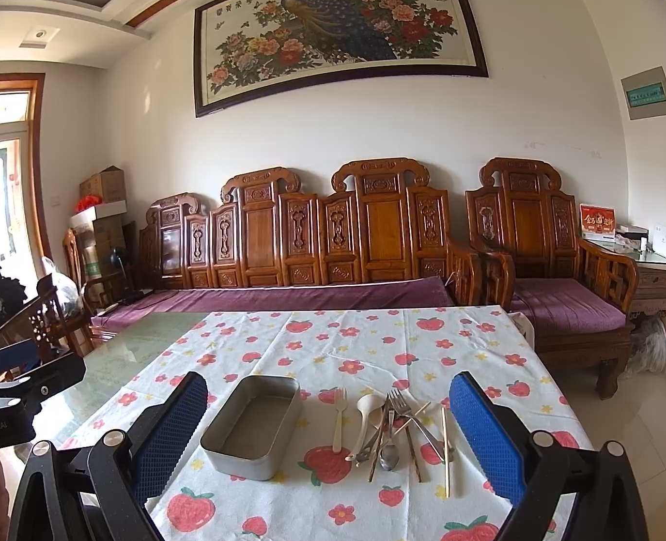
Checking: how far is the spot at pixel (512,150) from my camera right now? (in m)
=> Around 1.369 m.
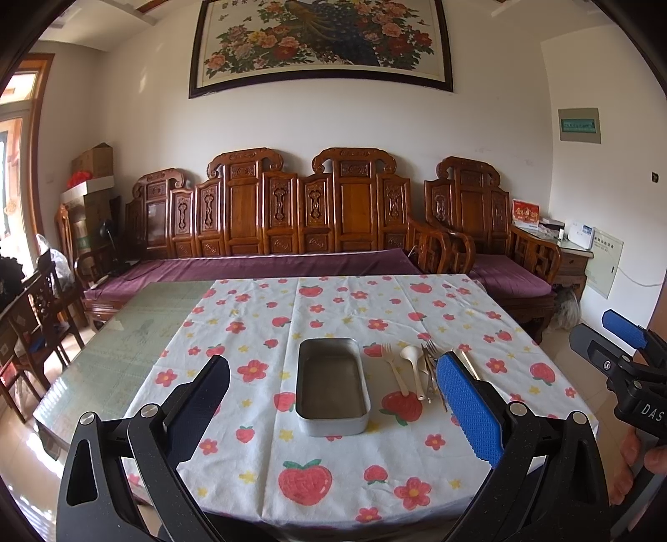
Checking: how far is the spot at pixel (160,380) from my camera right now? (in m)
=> Around 0.461 m.
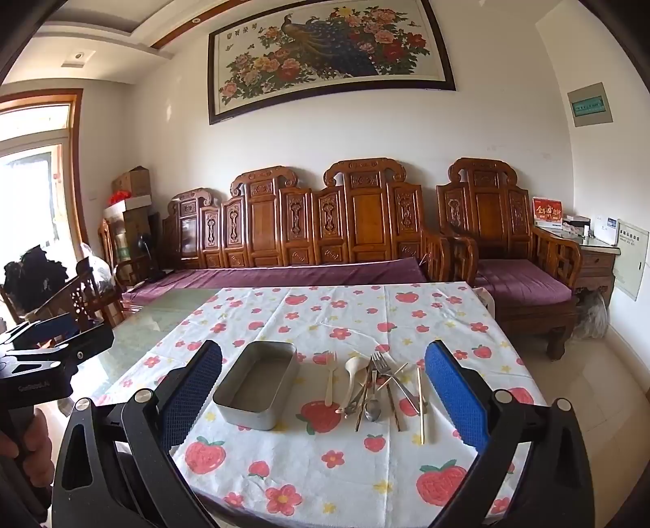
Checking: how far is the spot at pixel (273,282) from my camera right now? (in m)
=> Around 1.377 m.
